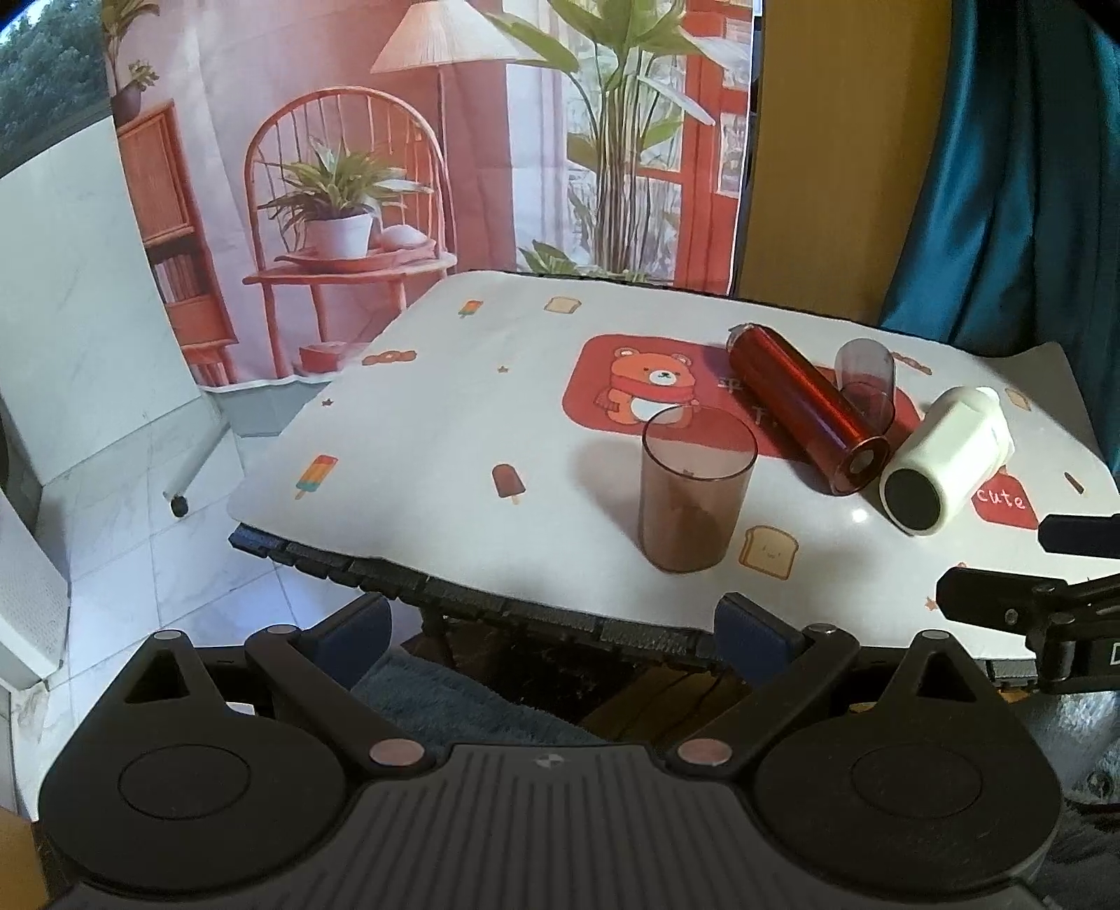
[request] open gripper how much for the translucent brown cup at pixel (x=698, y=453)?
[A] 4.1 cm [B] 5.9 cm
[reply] B
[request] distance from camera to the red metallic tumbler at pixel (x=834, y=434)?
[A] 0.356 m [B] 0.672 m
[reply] A
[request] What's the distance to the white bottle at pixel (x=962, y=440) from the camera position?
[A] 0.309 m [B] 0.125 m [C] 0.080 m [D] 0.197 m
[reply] A
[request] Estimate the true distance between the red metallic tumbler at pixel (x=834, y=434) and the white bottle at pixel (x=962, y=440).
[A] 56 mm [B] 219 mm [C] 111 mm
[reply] C
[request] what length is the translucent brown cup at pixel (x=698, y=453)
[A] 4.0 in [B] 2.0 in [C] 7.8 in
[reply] A
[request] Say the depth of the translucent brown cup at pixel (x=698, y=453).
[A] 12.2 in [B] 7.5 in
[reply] A
